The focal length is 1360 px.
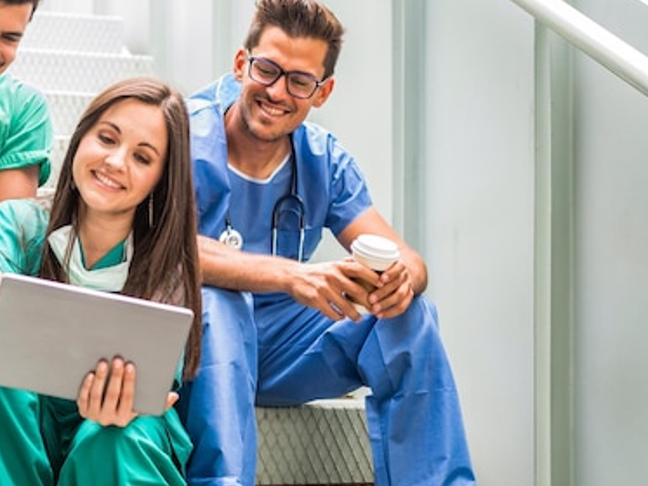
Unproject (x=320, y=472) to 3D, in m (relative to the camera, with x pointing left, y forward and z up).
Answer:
(0.01, 2.02, -0.34)

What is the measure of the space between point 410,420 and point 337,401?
14.4 inches

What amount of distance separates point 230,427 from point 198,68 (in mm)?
1603

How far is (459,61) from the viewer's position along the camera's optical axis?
84.7 inches

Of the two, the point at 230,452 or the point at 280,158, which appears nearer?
the point at 230,452

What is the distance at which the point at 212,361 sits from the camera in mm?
1695

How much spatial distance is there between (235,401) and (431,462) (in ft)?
0.95

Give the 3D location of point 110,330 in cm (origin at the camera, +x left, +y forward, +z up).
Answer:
(22, 140, -9)

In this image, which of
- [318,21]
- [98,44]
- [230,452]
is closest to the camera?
[230,452]

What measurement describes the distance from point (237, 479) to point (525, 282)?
567 mm

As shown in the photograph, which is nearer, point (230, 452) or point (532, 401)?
point (230, 452)

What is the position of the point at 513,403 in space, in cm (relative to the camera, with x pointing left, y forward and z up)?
(-28, 200, -24)

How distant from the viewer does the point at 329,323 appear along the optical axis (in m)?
1.98

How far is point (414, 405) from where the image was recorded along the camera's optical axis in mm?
1814

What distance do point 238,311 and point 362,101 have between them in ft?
2.35

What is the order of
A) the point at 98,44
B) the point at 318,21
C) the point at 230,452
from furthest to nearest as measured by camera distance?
1. the point at 98,44
2. the point at 318,21
3. the point at 230,452

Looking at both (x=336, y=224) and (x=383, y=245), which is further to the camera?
(x=336, y=224)

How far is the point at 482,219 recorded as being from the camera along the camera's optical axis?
208 cm

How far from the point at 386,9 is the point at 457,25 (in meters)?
0.20

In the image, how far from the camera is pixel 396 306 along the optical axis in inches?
70.1

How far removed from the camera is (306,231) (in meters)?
2.05

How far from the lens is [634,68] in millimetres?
1603

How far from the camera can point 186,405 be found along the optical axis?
66.7 inches
